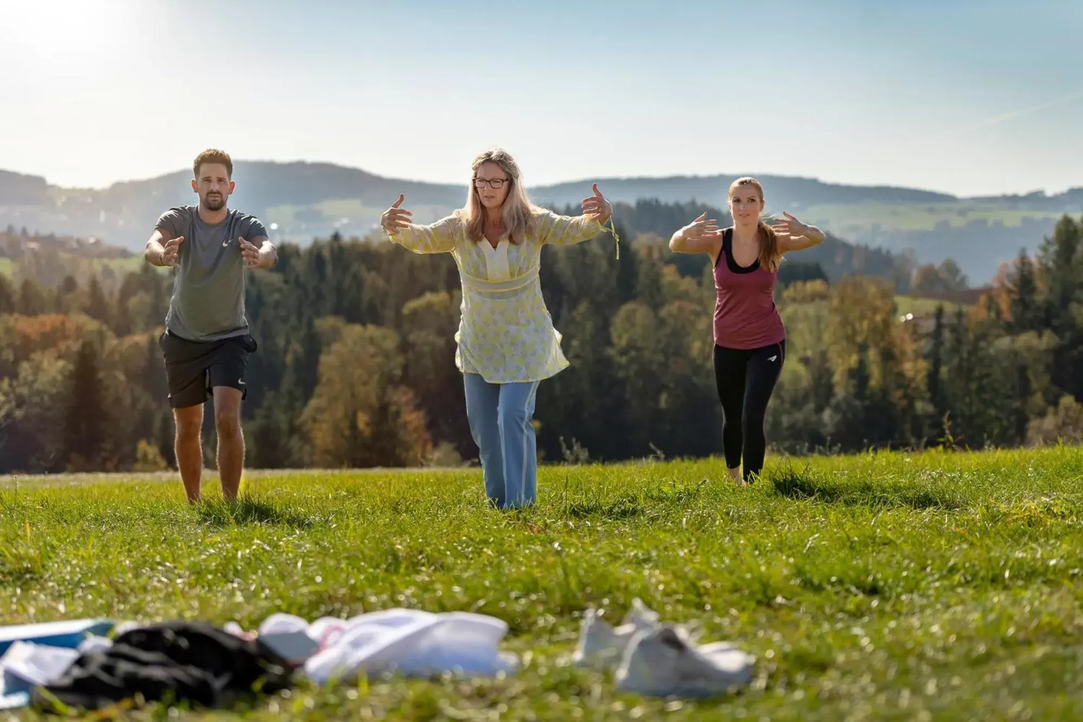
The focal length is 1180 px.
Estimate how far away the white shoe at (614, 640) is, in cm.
438.7
